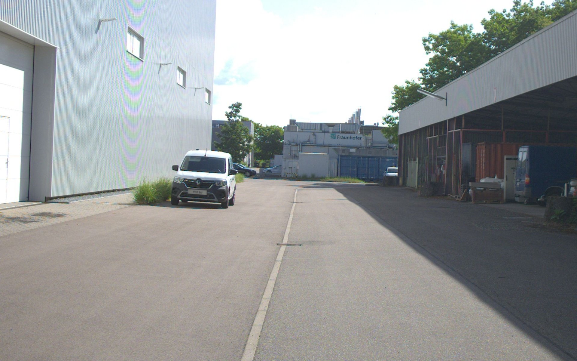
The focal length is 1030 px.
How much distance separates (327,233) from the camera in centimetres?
2311

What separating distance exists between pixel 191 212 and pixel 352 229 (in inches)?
238

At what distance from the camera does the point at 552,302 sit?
11581 millimetres

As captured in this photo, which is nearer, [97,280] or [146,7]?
[97,280]

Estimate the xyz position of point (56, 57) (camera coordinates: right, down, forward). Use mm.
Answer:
(-6553, -3369, 29370)

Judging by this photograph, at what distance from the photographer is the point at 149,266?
14.3 metres

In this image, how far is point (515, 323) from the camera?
1009 cm

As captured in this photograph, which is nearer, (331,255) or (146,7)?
(331,255)

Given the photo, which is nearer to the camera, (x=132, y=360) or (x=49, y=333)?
(x=132, y=360)

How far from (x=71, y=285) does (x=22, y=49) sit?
1686cm

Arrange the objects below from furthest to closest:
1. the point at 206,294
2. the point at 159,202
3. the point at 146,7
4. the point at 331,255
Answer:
the point at 146,7, the point at 159,202, the point at 331,255, the point at 206,294

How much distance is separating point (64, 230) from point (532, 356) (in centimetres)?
1288

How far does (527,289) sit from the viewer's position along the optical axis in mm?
12712

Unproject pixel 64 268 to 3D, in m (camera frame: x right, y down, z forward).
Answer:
(-2.88, 1.18, 13.36)

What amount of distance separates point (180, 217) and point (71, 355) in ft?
59.5

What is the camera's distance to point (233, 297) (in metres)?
11.6

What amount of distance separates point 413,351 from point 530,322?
210cm

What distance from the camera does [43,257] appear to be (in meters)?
14.7

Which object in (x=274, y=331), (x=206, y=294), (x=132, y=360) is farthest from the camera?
(x=206, y=294)

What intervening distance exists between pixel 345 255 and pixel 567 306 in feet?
21.4

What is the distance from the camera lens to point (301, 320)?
10.1 m

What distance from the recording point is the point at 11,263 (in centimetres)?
1351

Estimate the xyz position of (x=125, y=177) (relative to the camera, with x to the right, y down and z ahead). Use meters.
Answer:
(-6.17, 0.01, 39.36)
